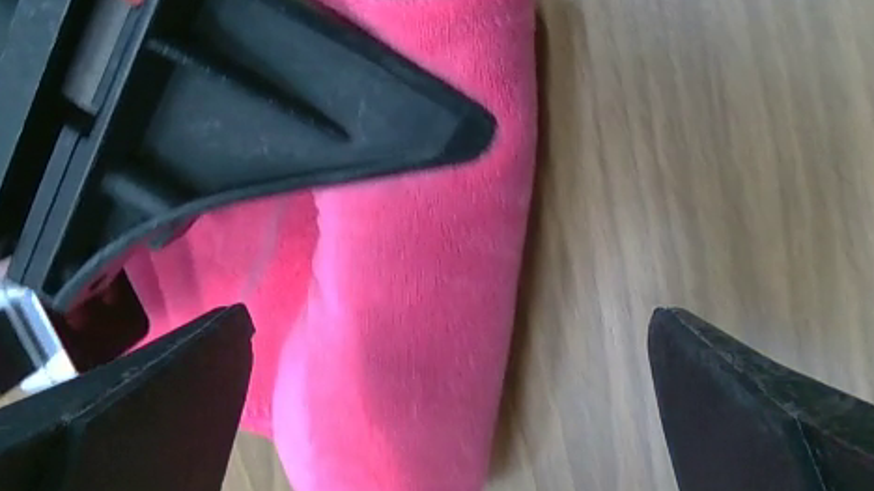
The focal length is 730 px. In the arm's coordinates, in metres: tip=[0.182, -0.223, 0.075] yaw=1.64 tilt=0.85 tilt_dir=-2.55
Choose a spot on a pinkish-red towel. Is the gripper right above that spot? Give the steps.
Pinkish-red towel: at (380, 286)
Where the gripper would land: (568, 261)
Error right in the picture ≈ -0.034 m
Error up in the picture ≈ -0.002 m
Picture right, in the arm's axes = (cos(yaw), sin(yaw)) = (cos(1.64), sin(1.64)) = (-0.069, 0.998)
Picture up, in the arm's axes = (-sin(yaw), cos(yaw)) = (-0.998, -0.069)
Move = error right × picture right + error up × picture up = -0.034 × (-0.069, 0.998) + (-0.002) × (-0.998, -0.069) = (0.004, -0.034) m
New position = tip + move = (0.182, -0.223) + (0.004, -0.034) = (0.186, -0.257) m
Distance to move = √(0.004² + (-0.034)²) = 0.034 m
Lined up (within 0.02 m)? 0.034 ≥ 0.02, so no
